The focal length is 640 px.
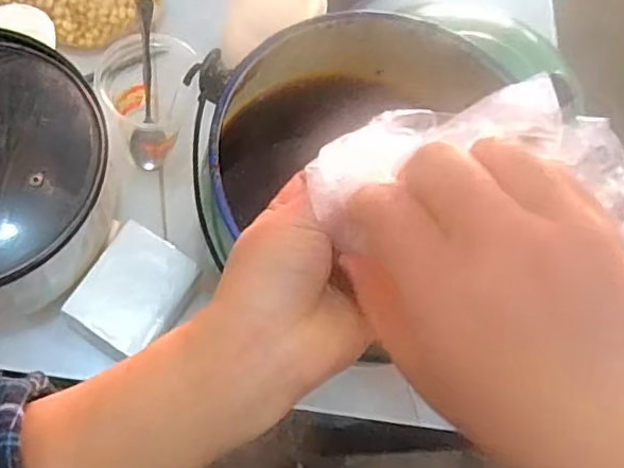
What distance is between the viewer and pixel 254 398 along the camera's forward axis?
0.868 feet

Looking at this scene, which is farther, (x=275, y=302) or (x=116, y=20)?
(x=116, y=20)

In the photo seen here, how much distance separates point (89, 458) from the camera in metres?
0.255

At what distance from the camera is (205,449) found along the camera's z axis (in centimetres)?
26.5

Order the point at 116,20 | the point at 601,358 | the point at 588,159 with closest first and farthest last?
the point at 601,358 → the point at 588,159 → the point at 116,20

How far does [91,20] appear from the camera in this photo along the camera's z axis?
62.1 centimetres

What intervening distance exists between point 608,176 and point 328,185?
0.335 feet

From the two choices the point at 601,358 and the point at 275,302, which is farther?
the point at 275,302

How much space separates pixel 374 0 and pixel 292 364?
2.047 ft

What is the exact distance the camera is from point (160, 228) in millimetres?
607

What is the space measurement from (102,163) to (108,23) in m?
0.227

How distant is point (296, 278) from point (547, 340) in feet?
0.313

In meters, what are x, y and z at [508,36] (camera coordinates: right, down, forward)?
(0.192, -0.206, 0.717)

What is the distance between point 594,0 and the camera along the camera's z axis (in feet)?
7.611

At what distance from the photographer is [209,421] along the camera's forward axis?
0.262 m

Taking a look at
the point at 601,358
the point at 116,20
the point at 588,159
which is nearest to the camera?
the point at 601,358

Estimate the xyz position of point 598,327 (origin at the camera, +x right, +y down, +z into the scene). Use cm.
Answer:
(8.6, 2.9, 23.0)

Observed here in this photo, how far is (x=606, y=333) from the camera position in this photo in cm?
23.1

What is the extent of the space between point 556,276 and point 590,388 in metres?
0.039

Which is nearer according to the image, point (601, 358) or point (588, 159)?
point (601, 358)

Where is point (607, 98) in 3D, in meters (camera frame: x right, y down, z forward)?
(0.844, -0.414, 2.152)

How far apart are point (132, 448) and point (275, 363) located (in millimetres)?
69

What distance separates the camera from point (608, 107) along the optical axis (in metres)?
2.120
